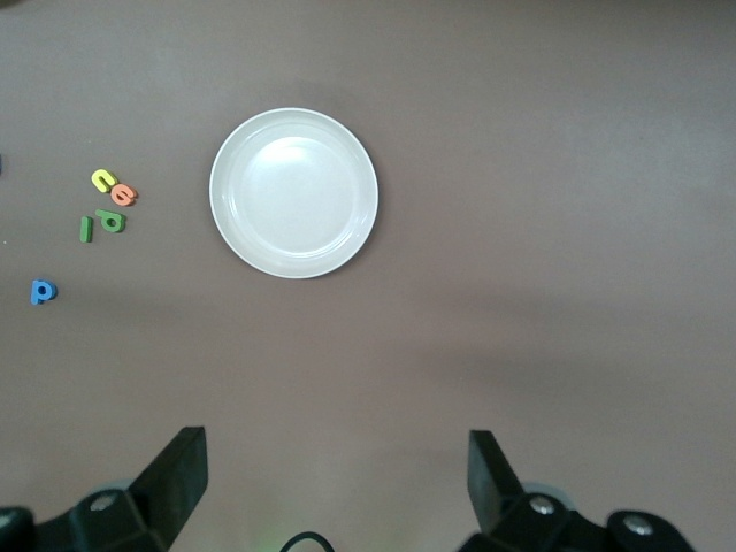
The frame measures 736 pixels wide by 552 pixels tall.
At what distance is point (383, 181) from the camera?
0.54 m

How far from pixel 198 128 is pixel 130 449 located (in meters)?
0.45

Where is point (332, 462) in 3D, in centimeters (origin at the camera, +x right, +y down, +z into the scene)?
(-5.3, 26.0, 62.4)

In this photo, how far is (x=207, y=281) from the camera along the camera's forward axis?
1.875ft

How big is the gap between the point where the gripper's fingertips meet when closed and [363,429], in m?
0.47

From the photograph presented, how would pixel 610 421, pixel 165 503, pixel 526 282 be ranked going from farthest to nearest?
pixel 610 421
pixel 526 282
pixel 165 503

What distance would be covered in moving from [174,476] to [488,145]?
50.4cm

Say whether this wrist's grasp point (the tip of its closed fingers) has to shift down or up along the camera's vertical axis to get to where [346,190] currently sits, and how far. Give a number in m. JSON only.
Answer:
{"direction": "up", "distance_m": 0.166}

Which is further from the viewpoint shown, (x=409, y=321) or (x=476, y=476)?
(x=409, y=321)

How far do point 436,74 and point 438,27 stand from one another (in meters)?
0.05

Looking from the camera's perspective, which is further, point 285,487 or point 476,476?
point 285,487

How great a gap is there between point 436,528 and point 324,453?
203 mm

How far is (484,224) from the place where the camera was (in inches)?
21.87

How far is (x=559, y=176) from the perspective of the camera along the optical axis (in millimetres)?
543

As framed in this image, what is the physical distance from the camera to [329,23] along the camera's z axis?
1.658 feet

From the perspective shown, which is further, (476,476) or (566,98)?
(566,98)

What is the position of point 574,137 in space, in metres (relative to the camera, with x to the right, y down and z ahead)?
(0.245, -0.169, 0.533)

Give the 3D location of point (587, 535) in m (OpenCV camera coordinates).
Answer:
(0.049, 0.059, 0.101)

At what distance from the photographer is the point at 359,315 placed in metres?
0.58

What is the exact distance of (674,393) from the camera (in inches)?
23.63

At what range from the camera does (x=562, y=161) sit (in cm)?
53.9

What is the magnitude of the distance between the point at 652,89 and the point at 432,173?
27.6cm

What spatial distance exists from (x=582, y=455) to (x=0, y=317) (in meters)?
0.81

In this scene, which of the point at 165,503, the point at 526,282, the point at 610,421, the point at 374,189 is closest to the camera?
the point at 165,503

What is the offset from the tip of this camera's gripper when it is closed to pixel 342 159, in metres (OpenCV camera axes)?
(-0.024, -0.201, 0.367)

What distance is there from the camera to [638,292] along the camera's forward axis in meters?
0.57

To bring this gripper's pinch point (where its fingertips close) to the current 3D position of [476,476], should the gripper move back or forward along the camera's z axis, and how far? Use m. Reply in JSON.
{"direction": "back", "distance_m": 0.027}
